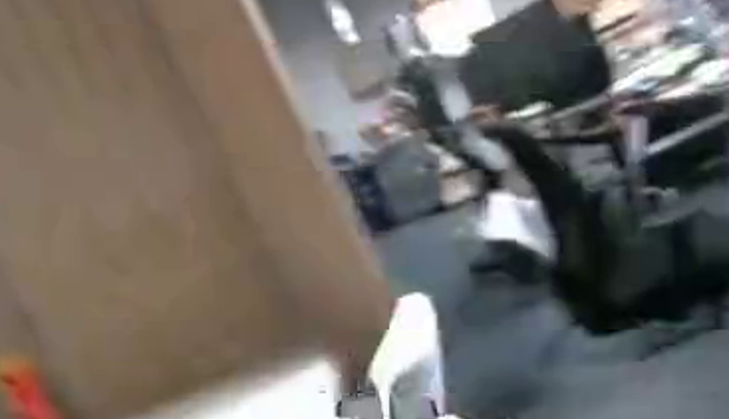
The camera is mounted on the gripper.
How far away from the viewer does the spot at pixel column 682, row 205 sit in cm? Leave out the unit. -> 155
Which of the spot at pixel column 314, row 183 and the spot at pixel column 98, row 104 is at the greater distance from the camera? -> spot at pixel column 98, row 104
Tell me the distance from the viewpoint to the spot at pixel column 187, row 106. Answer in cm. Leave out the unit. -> 140
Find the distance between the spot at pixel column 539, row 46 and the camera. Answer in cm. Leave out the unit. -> 244
